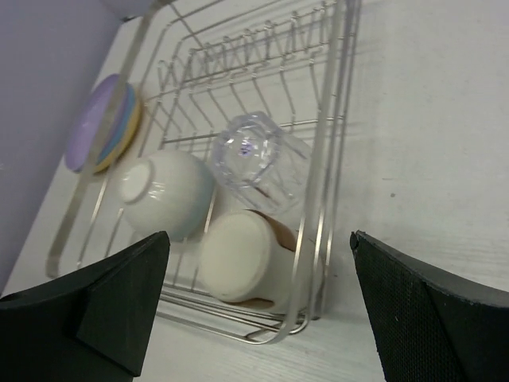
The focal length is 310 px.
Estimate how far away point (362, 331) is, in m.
0.257
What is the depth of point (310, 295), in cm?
21.9
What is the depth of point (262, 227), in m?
0.210
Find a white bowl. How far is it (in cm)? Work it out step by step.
Position in the image: (167, 187)
Edge pixels: (120, 185), (209, 202)
Size in the image = √((209 - 120)² + (202 - 185)²) = 91 px
Actual size ≈ 10.3 cm
Distance from the camera = focal length × actual size / size in the image = 310 × 10.3 / 91 = 35.1 cm
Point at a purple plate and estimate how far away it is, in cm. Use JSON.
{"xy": [85, 127], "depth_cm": 63.2}
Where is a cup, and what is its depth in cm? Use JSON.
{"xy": [248, 248], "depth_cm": 20.6}
